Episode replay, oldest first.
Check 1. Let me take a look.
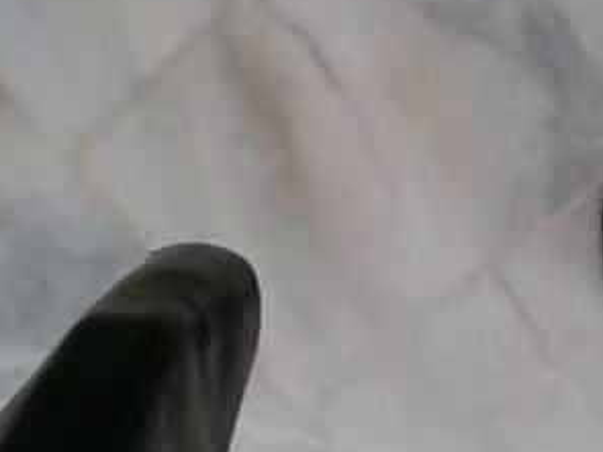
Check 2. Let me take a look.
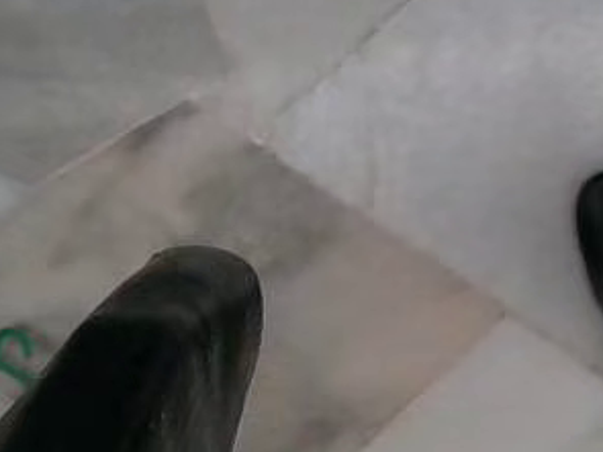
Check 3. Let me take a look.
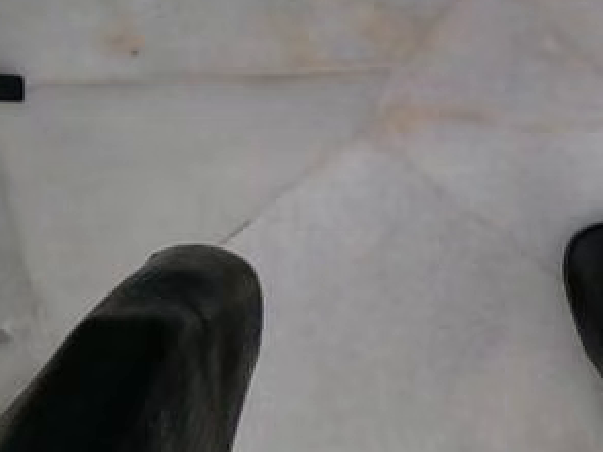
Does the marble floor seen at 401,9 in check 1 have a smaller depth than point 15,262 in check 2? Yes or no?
Yes.

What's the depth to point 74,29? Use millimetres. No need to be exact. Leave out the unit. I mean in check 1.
693

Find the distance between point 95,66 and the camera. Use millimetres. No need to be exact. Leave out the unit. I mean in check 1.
693

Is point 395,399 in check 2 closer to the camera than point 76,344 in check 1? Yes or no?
No.

